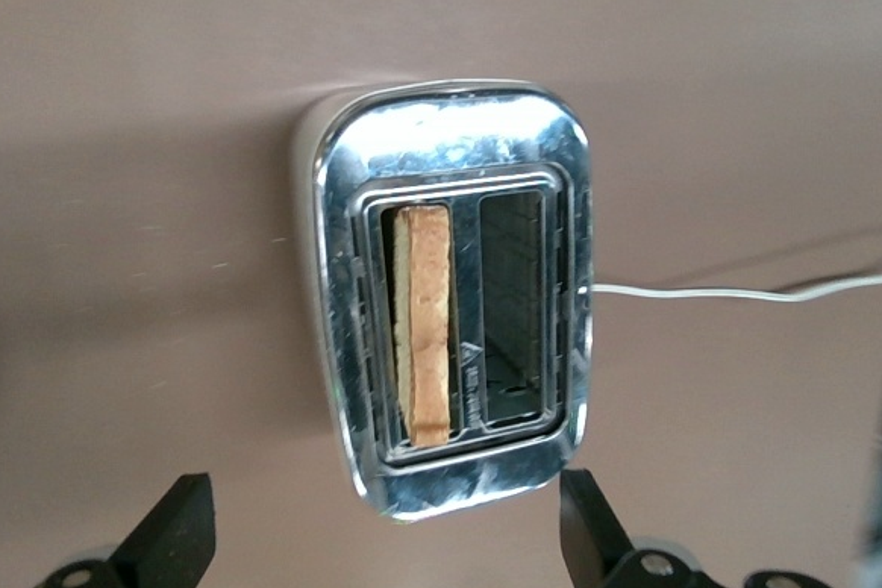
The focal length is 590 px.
> what's the forward distance to the chrome-topped toaster at (x=453, y=150) from the fingertips along the gripper's pointing direction
Roughly is fine. Reply in plain English.
Ignoring sideways offset, the chrome-topped toaster at (x=453, y=150) is ahead of the fingertips along the approach axis by 139 mm.
> quick check: the chrome-topped toaster at (x=453, y=150) left or right of the tool tip
Reply in plain English.
Aligning the TCP with the chrome-topped toaster at (x=453, y=150) requires a shift to the right.
> In 3D, how far are the fingertips from the bread at (x=426, y=326)? Roughly is fine. Reply in plain English.
The distance separating the bread at (x=426, y=326) from the fingertips is 125 mm.
> Am I supposed to move up or down in my camera frame to point at the chrome-topped toaster at (x=453, y=150)? Reply in plain English.
For the jaws to point directly at the chrome-topped toaster at (x=453, y=150), the camera frame direction is up.
